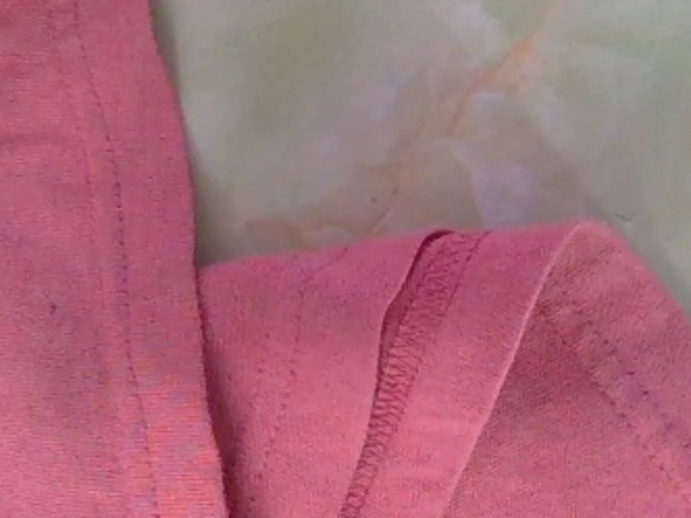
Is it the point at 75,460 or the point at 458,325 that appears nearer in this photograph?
the point at 458,325

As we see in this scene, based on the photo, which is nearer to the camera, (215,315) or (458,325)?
(458,325)

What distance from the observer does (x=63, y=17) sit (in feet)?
0.537

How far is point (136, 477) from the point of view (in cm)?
15.6

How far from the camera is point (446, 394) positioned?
0.141m

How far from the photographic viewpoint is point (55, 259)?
16.4cm

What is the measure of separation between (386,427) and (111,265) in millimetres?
62

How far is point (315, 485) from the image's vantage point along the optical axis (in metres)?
0.152

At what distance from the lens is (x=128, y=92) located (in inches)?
6.32

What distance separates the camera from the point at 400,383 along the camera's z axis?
144mm

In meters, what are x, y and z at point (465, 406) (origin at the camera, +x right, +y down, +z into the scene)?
(0.021, 0.026, 0.141)

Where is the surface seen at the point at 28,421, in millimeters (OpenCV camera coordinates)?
(-63, 32, 164)

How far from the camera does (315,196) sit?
0.153 m

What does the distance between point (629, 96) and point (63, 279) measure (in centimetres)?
11.4

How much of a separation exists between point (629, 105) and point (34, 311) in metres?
0.121

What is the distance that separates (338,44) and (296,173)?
0.025 metres

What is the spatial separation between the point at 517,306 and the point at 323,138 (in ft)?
0.163

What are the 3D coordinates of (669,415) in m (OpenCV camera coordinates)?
(0.057, 0.027, 0.139)

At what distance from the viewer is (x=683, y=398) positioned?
13.9 cm
